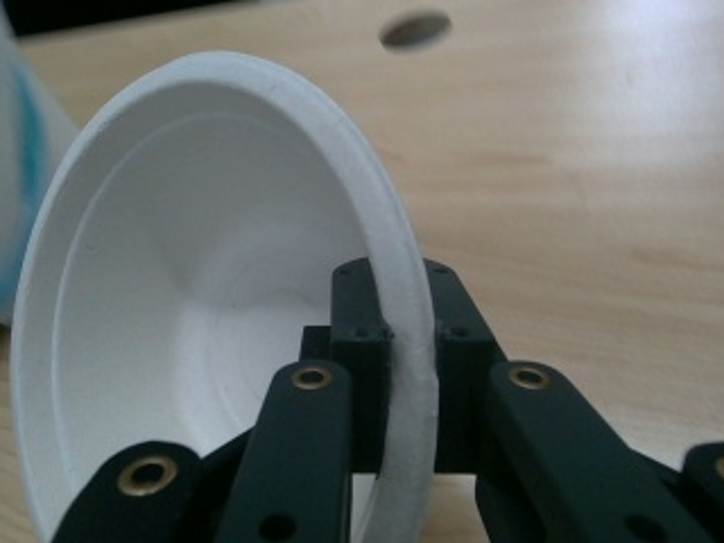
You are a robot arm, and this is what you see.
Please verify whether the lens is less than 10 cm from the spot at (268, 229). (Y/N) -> N
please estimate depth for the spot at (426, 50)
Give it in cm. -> 33.6
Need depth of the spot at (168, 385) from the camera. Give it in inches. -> 7.5
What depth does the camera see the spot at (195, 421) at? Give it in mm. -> 189
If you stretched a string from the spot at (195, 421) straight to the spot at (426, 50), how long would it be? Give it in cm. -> 27.7
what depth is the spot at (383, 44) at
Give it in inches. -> 14.2
